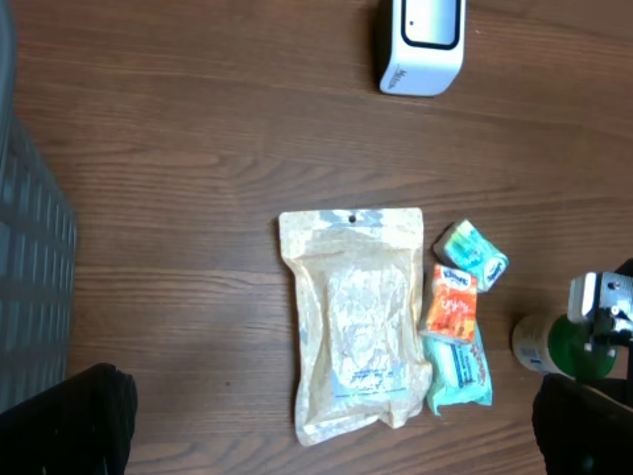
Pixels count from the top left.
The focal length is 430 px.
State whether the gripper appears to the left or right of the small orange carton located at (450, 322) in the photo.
left

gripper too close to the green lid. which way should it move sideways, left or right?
left

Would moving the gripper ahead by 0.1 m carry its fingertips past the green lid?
no

